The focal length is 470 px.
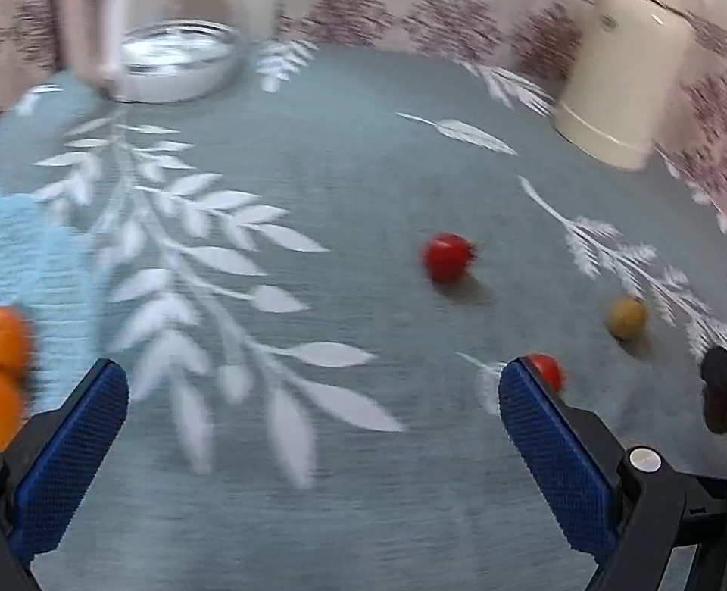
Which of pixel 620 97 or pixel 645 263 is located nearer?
pixel 645 263

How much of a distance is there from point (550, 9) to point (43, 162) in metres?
0.696

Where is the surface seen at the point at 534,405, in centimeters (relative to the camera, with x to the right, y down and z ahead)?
(3.9, 2.6, 10.0)

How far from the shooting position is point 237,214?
291 mm

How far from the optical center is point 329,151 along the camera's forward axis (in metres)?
0.359

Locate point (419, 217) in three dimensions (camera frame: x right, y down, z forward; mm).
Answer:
(40, -53, 320)

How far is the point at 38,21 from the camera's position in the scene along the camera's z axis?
0.429m

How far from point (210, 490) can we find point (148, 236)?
0.164m

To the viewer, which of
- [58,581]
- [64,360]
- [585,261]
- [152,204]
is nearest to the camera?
[58,581]

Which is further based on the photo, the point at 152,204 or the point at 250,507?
the point at 152,204

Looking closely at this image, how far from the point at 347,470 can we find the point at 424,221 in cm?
18.4

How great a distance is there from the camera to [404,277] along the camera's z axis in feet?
0.920

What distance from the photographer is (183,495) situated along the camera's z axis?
17.0 cm

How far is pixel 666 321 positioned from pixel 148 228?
36.1 cm

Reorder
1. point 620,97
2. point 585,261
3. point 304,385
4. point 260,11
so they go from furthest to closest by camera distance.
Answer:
point 260,11, point 620,97, point 585,261, point 304,385

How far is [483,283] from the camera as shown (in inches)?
11.33

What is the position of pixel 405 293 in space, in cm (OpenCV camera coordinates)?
(2.5, -0.1, 27.2)

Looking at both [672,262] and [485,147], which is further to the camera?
[485,147]

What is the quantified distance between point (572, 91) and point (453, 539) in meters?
0.468

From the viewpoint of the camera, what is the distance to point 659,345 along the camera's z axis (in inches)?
10.70

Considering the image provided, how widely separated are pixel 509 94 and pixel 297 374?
0.458 metres

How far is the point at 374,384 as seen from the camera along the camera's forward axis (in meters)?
0.227

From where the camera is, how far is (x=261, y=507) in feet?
0.573
